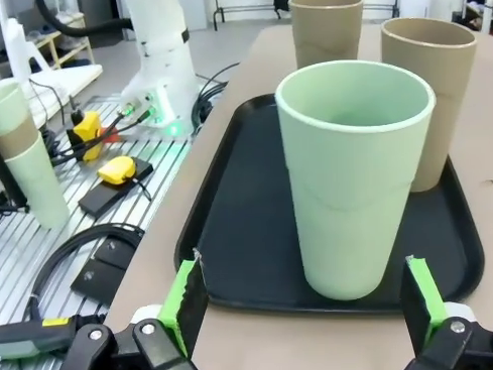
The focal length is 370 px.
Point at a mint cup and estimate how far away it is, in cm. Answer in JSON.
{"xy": [355, 175], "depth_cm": 18.0}
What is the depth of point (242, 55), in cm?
309.6
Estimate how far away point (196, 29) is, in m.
3.883
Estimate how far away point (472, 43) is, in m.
0.262
